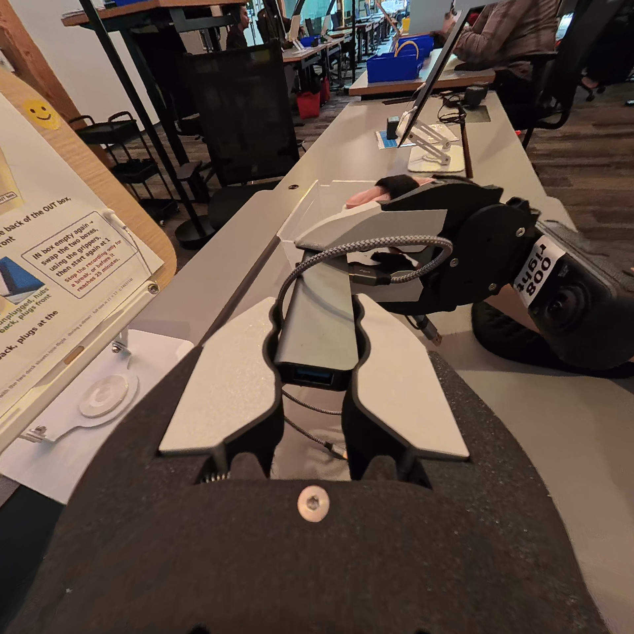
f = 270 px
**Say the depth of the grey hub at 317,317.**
About 10.6cm.

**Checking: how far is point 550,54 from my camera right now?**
About 132.9cm.

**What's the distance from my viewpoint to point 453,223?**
About 16.4cm.

